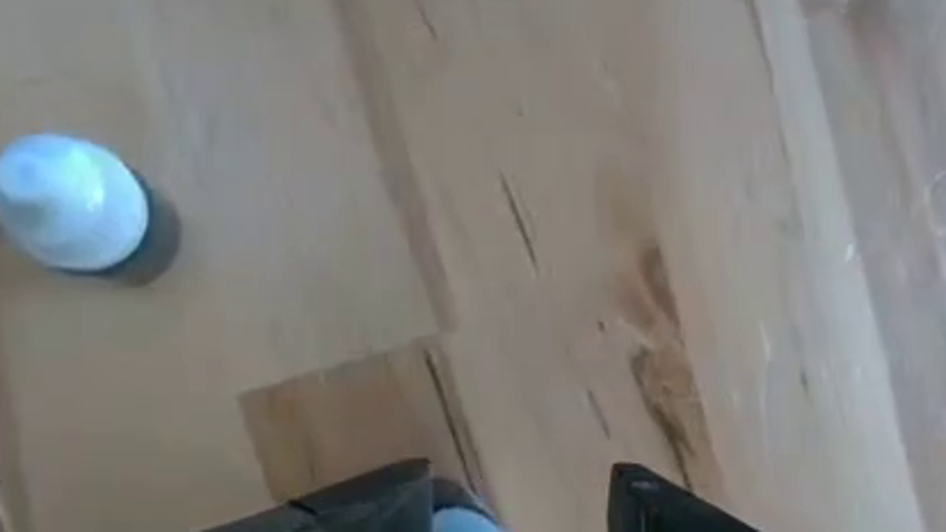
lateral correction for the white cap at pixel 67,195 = Left by 6.0 centimeters.
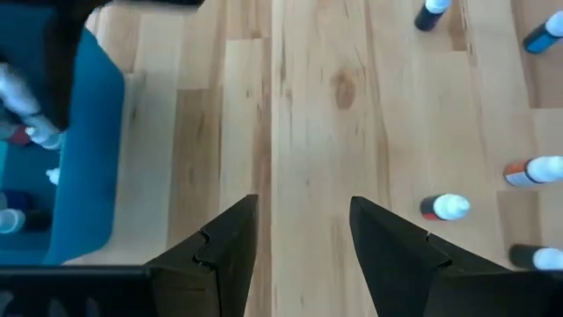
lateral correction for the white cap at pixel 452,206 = Right by 10.1 centimeters.
